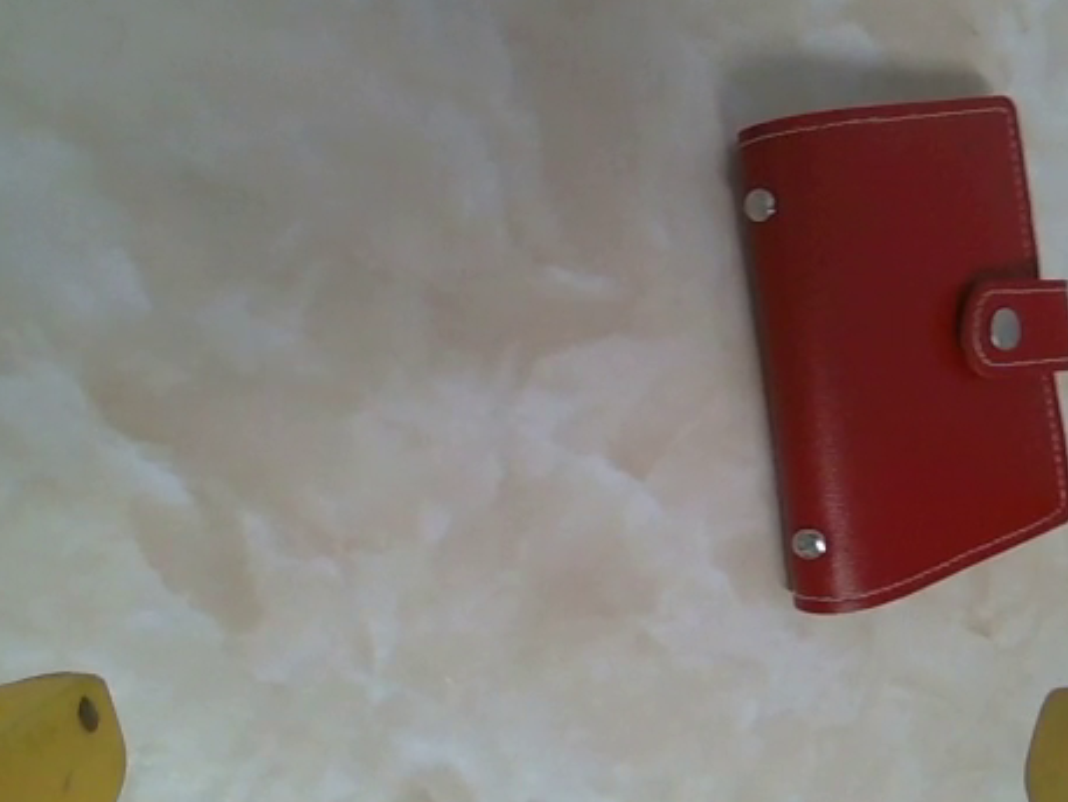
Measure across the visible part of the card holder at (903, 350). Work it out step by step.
True span ~ 10.4 cm
Opposite edges: (881, 104), (945, 575)
Span in pixels = sqrt((945 - 881)**2 + (575 - 104)**2) = 475 px
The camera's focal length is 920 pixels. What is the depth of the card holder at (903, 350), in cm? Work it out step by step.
Distance = focal length * true span / span in pixels = 920 * 10.4 / 475 = 20.1 cm
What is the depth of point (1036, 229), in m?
0.234
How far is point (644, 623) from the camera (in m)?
0.195
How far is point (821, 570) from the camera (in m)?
0.195
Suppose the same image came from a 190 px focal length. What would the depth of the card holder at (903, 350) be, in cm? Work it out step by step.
Distance = focal length * true span / span in pixels = 190 * 10.4 / 475 = 4.2 cm
